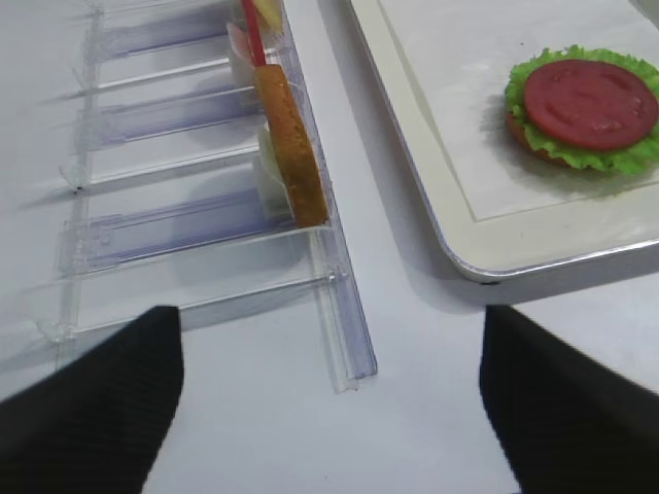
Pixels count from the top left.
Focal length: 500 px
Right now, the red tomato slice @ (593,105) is 29.3 centimetres from the gripper tips.
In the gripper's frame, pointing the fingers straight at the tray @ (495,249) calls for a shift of 10.3 centimetres to the right and 5.9 centimetres down.
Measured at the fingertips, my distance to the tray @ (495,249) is 21.7 centimetres.
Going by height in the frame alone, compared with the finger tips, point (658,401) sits lower.
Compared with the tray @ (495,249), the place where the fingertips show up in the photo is lower.
